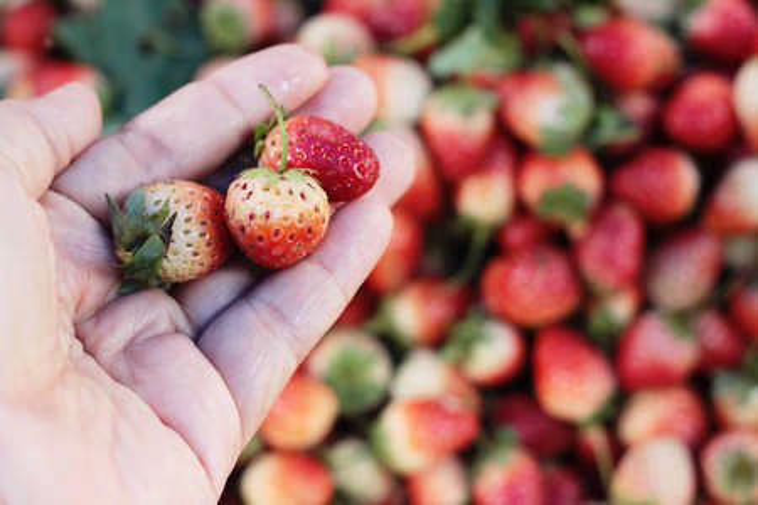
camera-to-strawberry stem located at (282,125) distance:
321 millimetres
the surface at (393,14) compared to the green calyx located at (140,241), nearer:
the green calyx located at (140,241)
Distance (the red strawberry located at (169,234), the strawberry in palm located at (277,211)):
27 millimetres
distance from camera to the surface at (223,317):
325 millimetres
